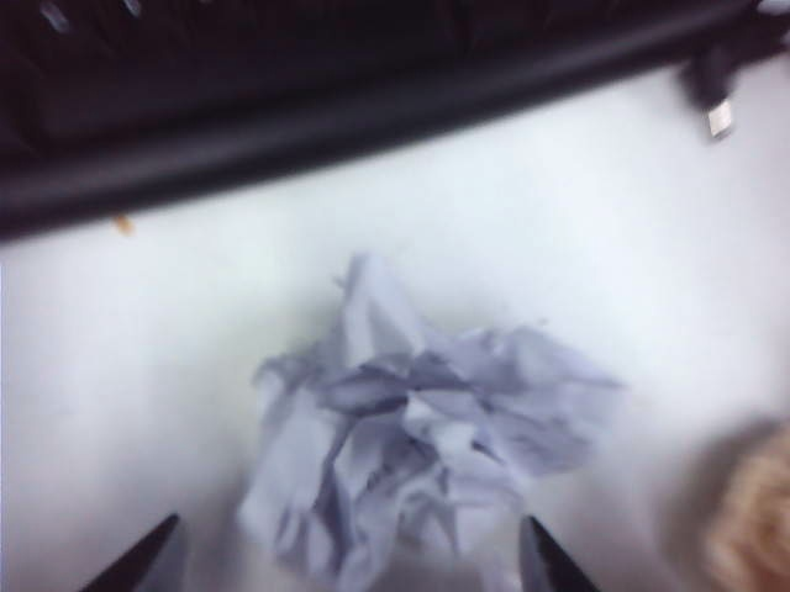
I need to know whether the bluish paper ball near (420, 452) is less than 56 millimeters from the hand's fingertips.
yep

